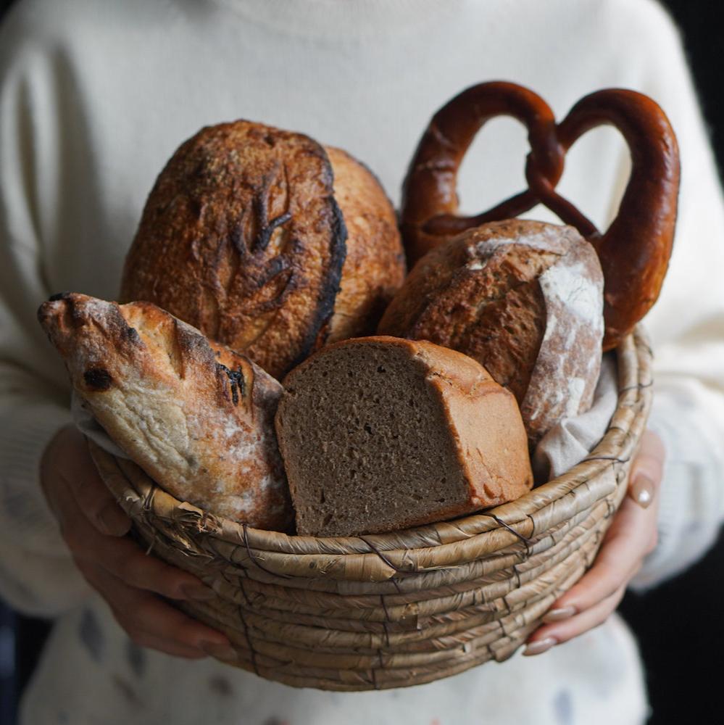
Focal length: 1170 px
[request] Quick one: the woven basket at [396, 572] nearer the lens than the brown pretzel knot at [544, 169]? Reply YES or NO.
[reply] YES
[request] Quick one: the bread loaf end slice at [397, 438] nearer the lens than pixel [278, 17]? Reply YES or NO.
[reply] YES
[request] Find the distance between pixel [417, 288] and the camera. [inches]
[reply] 27.5
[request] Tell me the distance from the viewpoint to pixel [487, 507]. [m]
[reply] 0.611
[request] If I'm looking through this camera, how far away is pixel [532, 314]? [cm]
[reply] 66.9
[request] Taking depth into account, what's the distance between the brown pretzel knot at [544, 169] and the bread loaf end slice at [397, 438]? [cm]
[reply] 23.0
